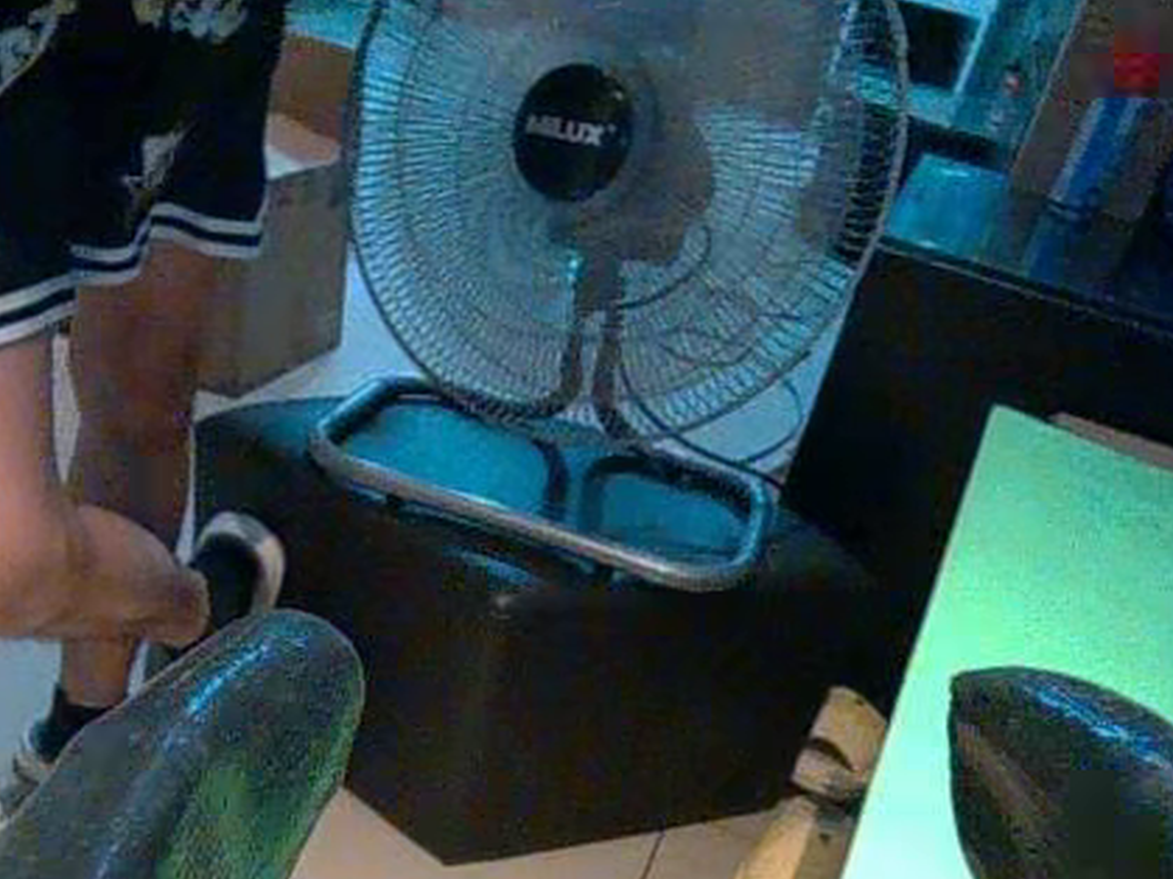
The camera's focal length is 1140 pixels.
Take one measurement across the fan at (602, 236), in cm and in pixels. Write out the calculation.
Actual size ≈ 39.7 cm
Edges: (351, 209), (863, 264)
Size in pixels = √((863 - 351)² + (264 - 209)²) = 515 px
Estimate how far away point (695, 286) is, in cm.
87.3
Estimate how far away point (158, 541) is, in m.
0.809
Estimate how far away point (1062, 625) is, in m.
0.523
